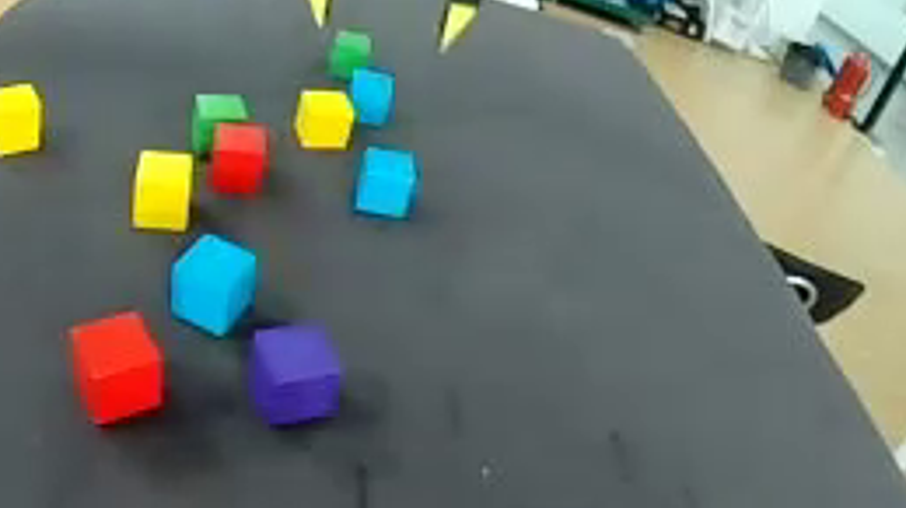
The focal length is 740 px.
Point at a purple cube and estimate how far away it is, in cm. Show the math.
Position in the image: (292, 362)
Endpoints: (295, 327), (295, 422)
Size in the image = 422 - 327 = 95 px
True size ≈ 3.9 cm
Depth = focal length × true size / size in the image = 740 × 3.9 / 95 = 30.4 cm
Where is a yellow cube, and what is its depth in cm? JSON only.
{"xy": [166, 176], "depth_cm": 34.8}
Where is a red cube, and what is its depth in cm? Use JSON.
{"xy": [113, 352], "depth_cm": 25.3}
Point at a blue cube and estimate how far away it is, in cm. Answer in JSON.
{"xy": [215, 282], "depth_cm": 30.9}
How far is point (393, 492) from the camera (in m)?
0.29
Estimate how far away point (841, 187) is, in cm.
325.4
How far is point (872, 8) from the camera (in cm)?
431.3
